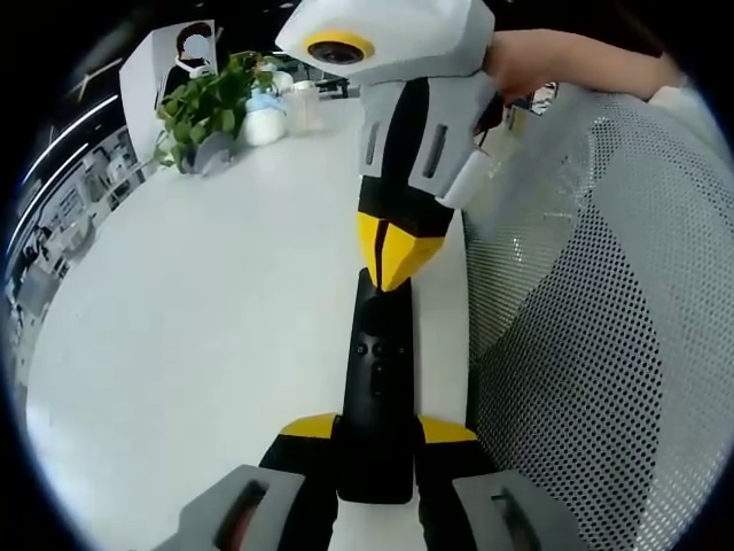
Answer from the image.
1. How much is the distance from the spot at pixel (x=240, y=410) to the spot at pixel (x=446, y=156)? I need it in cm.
18.4 centimetres.
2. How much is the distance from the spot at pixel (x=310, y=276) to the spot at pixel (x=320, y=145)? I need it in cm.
36.4 centimetres.
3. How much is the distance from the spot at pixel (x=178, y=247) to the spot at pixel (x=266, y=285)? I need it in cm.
18.2 centimetres.
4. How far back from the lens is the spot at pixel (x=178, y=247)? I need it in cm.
23.3 centimetres.
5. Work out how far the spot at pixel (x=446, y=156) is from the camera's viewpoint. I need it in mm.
88 millimetres.
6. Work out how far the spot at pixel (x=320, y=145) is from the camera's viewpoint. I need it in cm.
41.2 centimetres.
